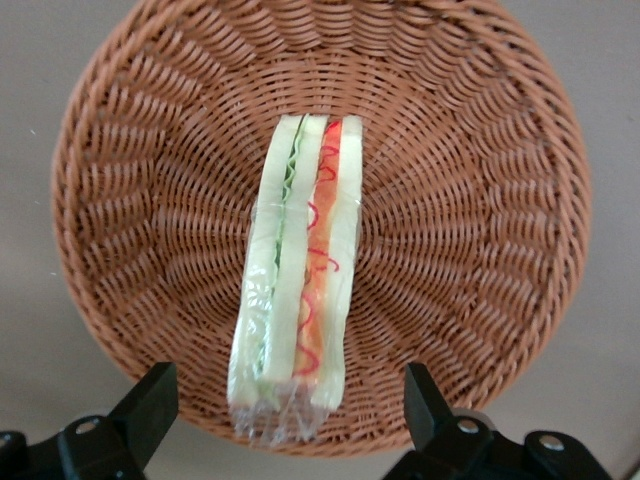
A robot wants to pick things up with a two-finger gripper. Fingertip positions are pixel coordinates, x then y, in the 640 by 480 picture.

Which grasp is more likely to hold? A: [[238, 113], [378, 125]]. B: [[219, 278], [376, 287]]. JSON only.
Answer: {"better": "B", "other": "slips"}

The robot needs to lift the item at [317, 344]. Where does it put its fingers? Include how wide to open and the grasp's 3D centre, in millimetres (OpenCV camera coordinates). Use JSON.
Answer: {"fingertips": [[221, 274], [372, 290]], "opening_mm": 74, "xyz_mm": [-12, 18, 189]}

